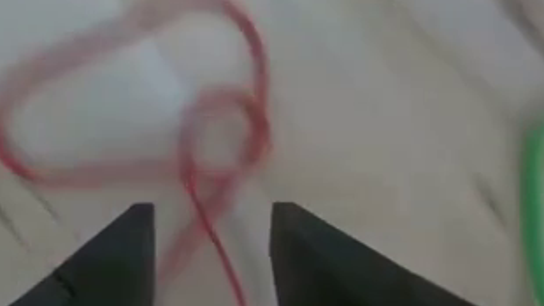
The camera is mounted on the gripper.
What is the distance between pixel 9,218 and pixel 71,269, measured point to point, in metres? 0.068 m
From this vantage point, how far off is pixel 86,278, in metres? 0.071 m
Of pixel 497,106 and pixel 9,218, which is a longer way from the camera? pixel 497,106
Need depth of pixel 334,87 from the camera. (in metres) 0.148 m
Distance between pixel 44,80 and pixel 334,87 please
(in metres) 0.072 m
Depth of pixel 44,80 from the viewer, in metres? 0.132 m
